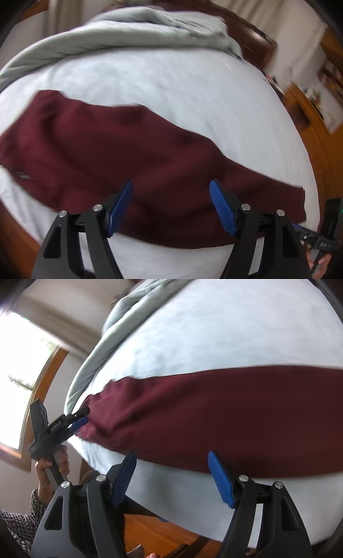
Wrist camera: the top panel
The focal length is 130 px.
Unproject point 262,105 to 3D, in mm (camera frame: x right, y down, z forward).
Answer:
(509, -221, 584)

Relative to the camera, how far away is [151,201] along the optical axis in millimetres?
165

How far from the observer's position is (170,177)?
18.8 centimetres

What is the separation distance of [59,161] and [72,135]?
0.045 metres

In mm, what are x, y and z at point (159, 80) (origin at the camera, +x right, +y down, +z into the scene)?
(-37, -213, 393)

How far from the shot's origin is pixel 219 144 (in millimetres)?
314

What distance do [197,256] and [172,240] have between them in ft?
0.206

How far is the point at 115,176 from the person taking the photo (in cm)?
16.9

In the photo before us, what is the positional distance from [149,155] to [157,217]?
0.307 feet

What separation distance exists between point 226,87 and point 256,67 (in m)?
1.448

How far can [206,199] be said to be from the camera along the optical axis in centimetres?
18.7

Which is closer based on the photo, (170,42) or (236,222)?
(236,222)

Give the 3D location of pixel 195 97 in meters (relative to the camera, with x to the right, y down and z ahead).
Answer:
(0.080, -0.158, 0.405)

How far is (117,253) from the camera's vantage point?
132 mm

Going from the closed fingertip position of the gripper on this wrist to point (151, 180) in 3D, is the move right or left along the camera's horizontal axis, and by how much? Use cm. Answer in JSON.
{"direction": "left", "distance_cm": 2.7}

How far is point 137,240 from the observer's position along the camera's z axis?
15.1cm

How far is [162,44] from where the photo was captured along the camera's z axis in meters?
0.598

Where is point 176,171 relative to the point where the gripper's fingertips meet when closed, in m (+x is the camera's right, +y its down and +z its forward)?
(0.008, 0.004, 0.065)

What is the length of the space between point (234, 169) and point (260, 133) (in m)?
0.278

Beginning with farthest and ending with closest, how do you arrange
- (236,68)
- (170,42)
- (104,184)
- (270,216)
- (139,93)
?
1. (236,68)
2. (170,42)
3. (139,93)
4. (104,184)
5. (270,216)

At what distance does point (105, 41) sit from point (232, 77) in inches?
28.70

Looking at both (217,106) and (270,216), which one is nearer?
(270,216)

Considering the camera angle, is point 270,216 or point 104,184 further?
point 104,184

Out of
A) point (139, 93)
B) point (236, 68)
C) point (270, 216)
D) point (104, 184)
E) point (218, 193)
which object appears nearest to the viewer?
point (270, 216)

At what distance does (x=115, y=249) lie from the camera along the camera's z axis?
13.3 cm

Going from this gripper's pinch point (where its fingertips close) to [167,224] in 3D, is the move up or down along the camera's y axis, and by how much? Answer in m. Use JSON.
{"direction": "down", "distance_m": 0.077}

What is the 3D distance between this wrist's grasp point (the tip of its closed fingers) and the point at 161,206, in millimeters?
62
